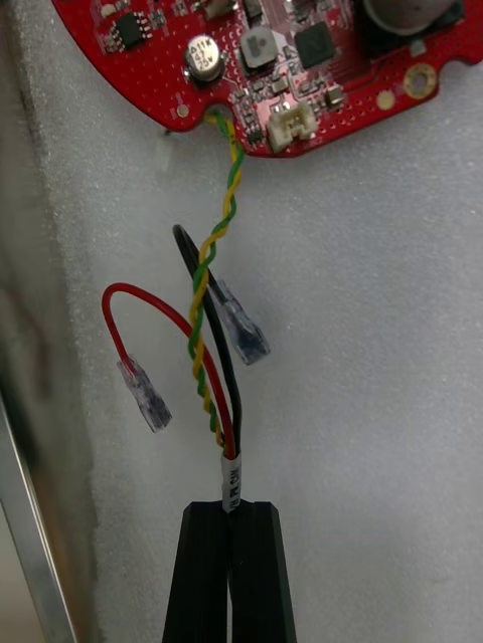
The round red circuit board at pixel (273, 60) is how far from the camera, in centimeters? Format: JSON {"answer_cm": 7.4}
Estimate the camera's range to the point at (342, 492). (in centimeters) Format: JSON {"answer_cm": 11.4}
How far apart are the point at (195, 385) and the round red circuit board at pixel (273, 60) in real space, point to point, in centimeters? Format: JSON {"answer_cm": 7.9}
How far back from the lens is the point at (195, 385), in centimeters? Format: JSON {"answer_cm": 11.1}
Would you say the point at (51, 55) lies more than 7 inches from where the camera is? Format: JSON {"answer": false}
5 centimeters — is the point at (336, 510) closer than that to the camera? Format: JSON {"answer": false}
